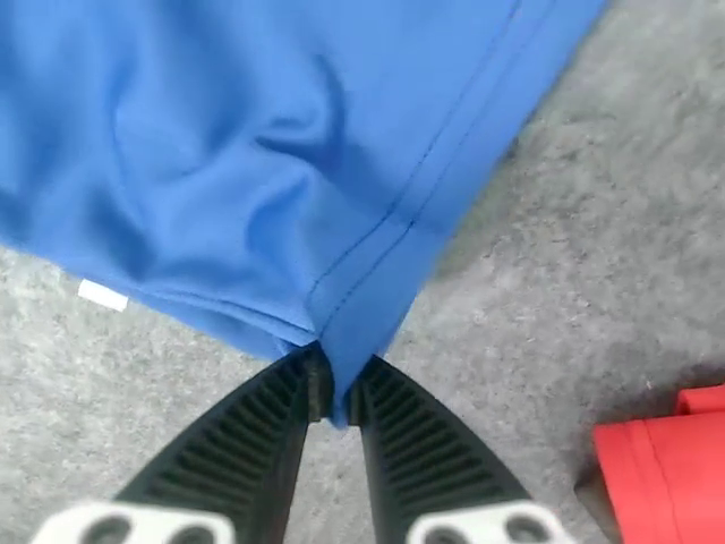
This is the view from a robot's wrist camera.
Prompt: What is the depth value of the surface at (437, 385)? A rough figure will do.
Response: around 18 cm

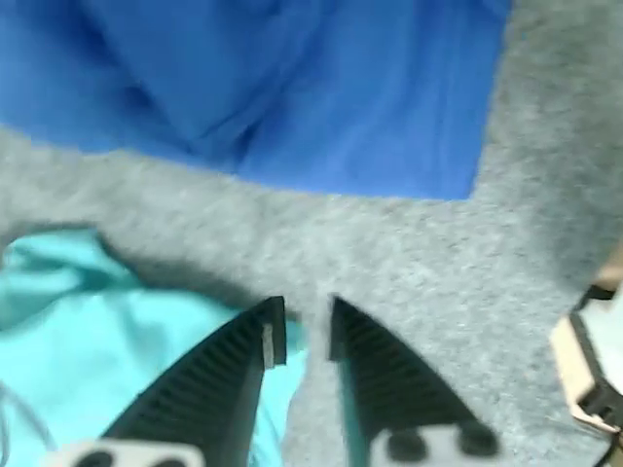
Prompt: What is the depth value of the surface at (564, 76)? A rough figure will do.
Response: around 17 cm

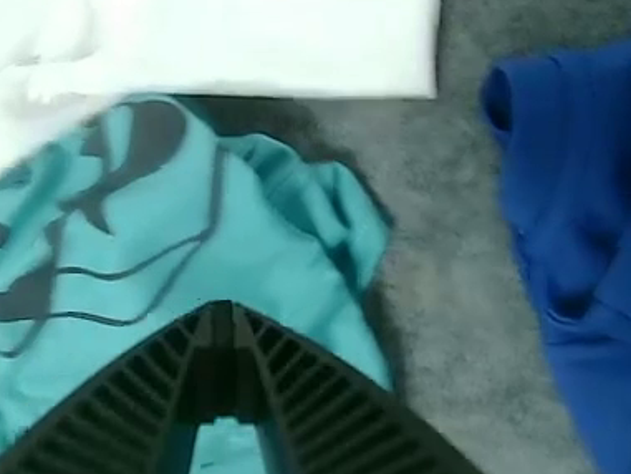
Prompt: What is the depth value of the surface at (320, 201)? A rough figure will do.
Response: around 26 cm

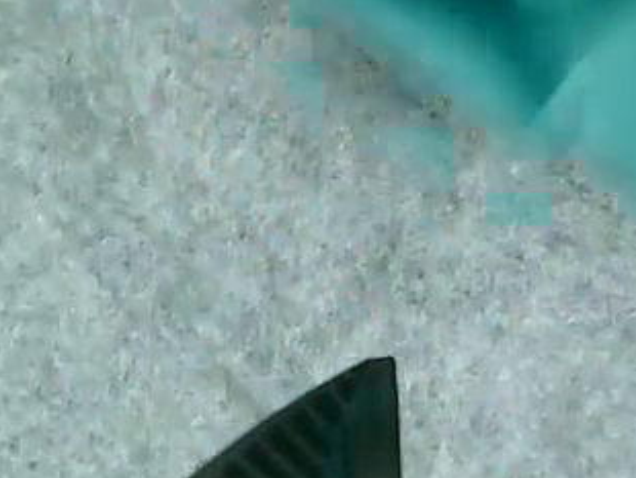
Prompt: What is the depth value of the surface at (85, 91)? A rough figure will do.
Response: around 18 cm

